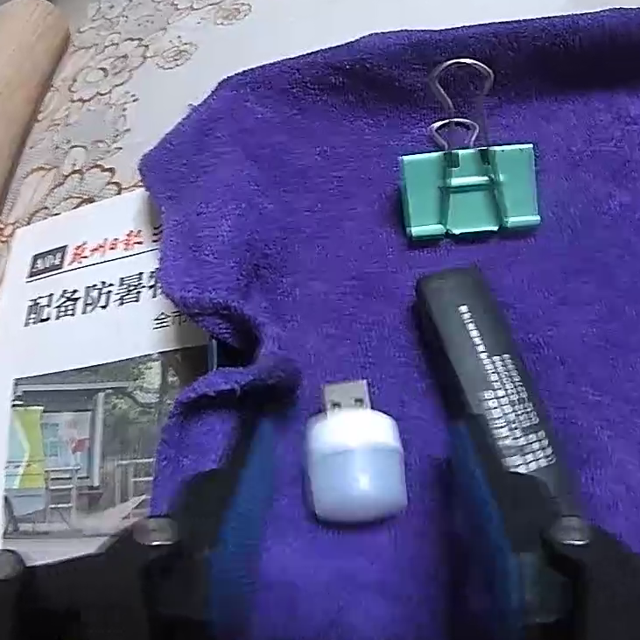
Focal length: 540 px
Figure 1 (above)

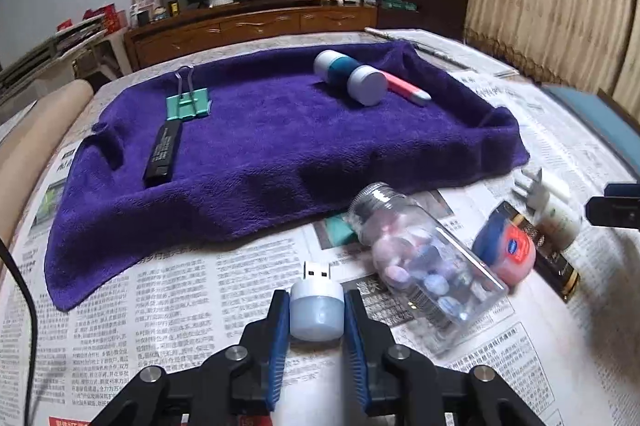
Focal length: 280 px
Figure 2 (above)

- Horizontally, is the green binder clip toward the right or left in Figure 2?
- Left
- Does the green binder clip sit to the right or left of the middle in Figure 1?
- Right
